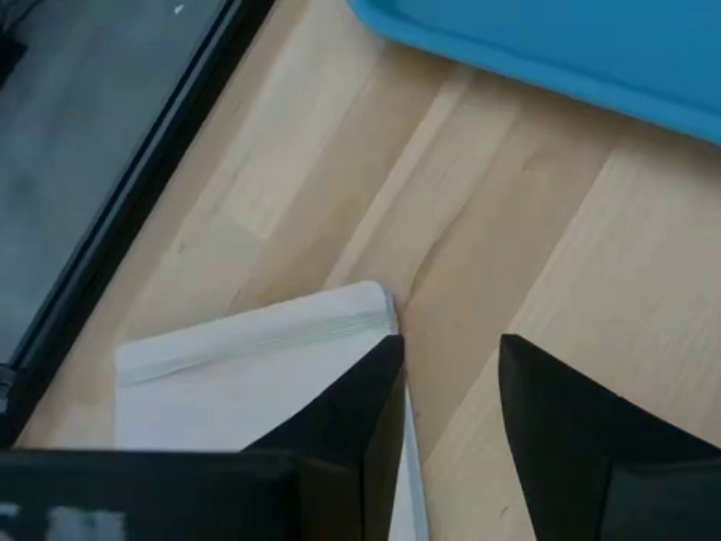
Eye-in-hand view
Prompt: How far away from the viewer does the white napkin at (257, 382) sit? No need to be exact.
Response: I'd estimate 258 mm.

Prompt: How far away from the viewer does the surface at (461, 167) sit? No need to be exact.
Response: I'd estimate 237 mm.

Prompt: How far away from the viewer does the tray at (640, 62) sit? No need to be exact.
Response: I'd estimate 210 mm.

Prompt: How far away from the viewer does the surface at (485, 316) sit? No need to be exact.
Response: I'd estimate 215 mm.

